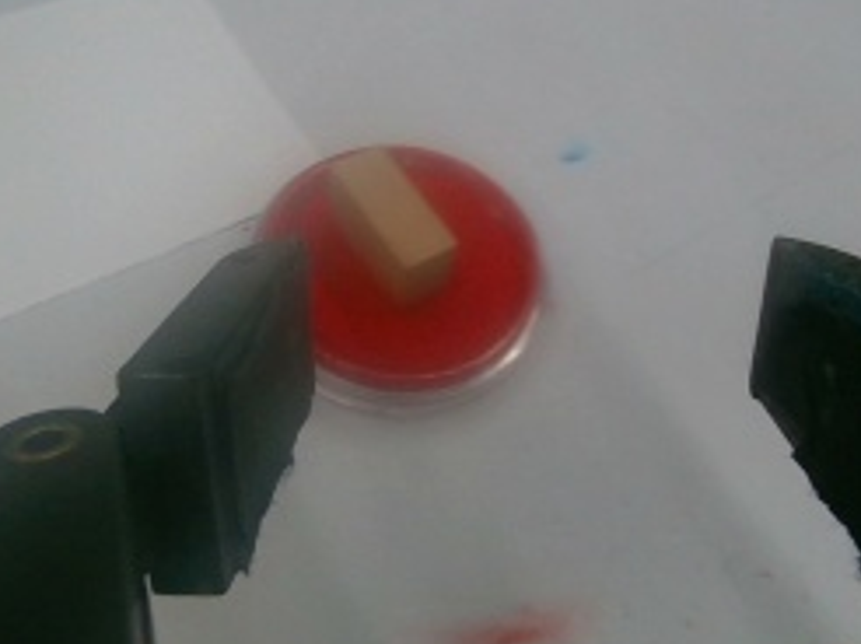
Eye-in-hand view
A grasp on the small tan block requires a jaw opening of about 20 mm.
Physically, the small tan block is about 41 mm in length.
